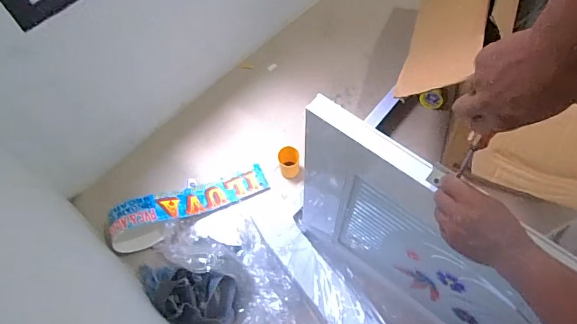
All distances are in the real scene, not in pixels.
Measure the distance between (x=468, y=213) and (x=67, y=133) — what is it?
102.9 centimetres

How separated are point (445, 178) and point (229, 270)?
0.596 metres

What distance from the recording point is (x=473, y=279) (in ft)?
2.298

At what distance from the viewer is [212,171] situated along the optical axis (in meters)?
1.245

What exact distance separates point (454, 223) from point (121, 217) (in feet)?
2.826

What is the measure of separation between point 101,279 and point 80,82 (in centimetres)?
53.5

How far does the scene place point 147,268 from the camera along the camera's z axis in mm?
1079

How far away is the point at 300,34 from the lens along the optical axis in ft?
4.791

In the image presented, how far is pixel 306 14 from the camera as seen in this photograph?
1484 millimetres

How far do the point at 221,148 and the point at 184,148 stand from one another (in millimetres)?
123

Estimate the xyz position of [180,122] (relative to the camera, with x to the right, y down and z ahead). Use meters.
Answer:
(-0.350, -0.127, 1.327)

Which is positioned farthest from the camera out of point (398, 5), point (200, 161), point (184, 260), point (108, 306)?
point (398, 5)

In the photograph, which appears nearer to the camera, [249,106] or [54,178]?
[54,178]

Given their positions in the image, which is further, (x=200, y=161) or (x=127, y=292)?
(x=200, y=161)

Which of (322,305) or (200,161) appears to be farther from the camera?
(200,161)

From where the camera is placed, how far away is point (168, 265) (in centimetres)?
106.8

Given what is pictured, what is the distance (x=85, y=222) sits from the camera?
116.9 cm

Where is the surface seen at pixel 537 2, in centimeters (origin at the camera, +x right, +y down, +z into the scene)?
(67.6, -43.3, 111.6)

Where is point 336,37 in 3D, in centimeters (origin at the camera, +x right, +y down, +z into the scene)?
(17.3, -44.6, 147.3)

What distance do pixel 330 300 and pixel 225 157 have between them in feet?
1.757

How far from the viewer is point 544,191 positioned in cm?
83.3

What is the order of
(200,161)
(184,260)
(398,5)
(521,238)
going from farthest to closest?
(398,5)
(200,161)
(184,260)
(521,238)

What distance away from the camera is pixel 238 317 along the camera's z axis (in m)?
1.025
